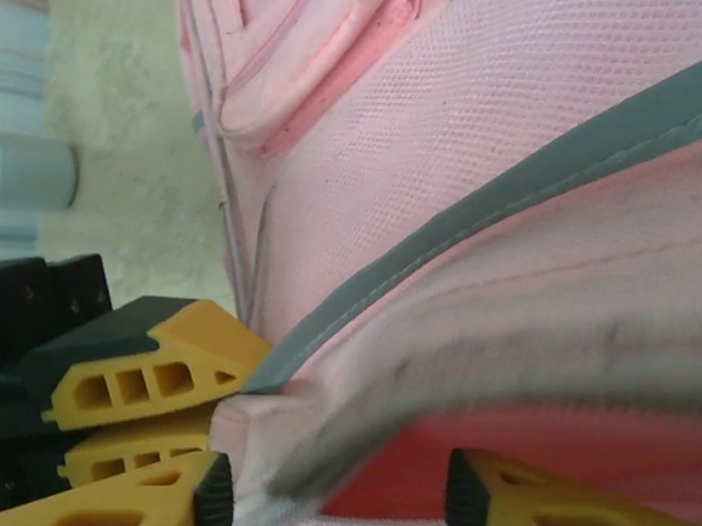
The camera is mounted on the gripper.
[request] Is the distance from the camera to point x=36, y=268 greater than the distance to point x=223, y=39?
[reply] no
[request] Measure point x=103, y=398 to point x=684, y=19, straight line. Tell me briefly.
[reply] Around 17 cm.
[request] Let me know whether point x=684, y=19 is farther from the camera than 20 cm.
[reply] no
